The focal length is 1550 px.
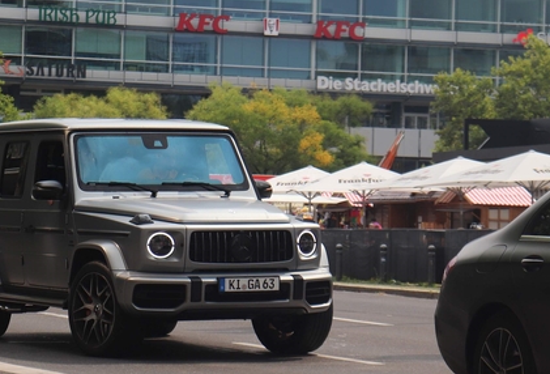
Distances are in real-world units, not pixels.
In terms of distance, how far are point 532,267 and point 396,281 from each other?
23.5 metres

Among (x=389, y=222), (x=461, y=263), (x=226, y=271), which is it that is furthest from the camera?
(x=389, y=222)

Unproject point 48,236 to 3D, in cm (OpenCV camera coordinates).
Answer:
(-195, 42, 1330)

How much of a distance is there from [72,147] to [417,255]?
60.6 feet

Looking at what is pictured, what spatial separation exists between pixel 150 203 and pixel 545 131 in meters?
49.4

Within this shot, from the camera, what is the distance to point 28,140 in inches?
551

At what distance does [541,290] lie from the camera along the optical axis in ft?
26.6

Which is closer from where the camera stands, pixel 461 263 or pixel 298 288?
pixel 461 263

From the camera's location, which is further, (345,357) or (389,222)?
(389,222)

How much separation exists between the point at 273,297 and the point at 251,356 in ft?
3.08

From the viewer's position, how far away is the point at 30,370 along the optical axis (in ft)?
37.0

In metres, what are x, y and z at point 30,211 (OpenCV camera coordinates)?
(-2.16, 0.21, 13.67)

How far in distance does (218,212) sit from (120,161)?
4.38 feet

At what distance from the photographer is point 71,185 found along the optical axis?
13.2 m

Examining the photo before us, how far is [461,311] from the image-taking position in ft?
28.7

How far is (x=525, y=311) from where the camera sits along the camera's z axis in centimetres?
820

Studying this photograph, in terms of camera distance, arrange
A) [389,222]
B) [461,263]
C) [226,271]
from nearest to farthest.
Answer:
[461,263] → [226,271] → [389,222]

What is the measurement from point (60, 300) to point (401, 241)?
19.0 m

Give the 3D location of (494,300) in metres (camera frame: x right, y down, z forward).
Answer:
(1.19, 0.61, 8.47)

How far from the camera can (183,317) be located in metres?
12.2

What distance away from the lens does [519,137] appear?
60669 mm

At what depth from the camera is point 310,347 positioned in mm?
13183
